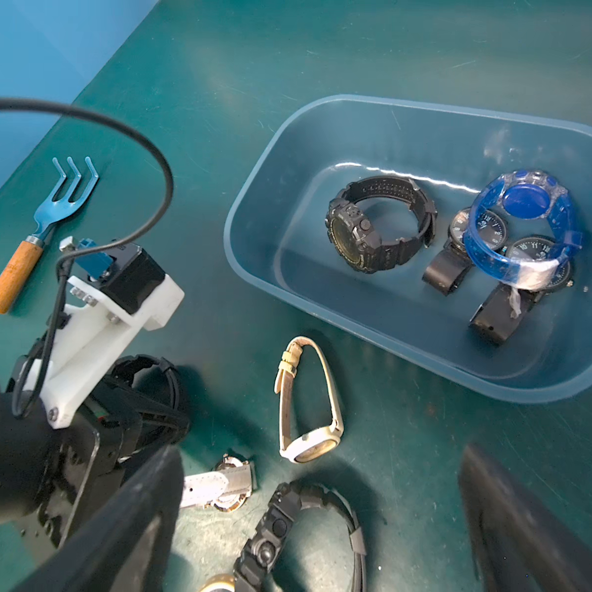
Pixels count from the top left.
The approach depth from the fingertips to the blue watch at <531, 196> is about 17.0cm.
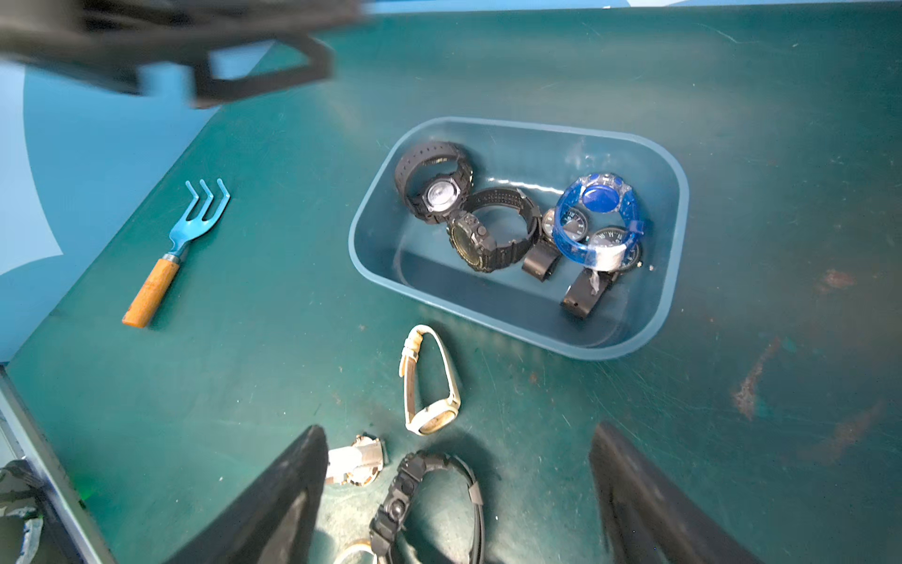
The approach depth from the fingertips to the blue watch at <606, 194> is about 20.4cm.
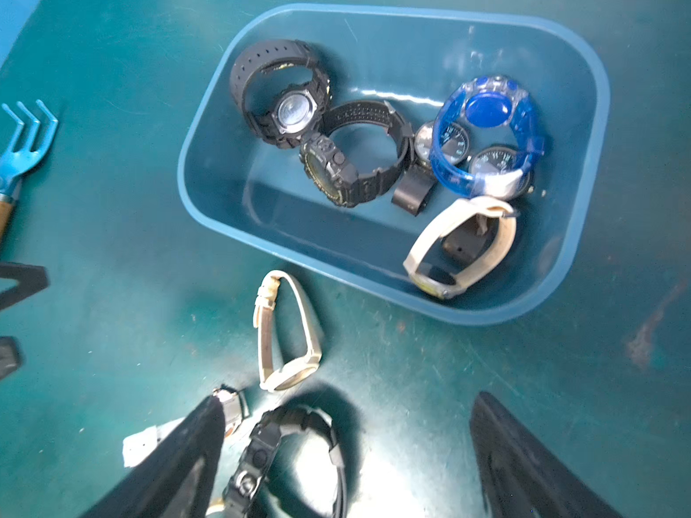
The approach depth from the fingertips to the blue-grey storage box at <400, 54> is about 18.9cm.
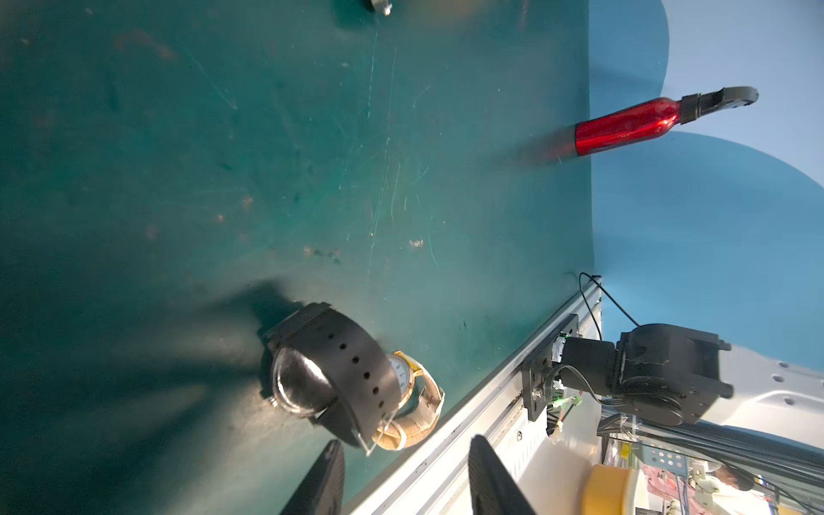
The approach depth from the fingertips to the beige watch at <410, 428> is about 5.1cm.
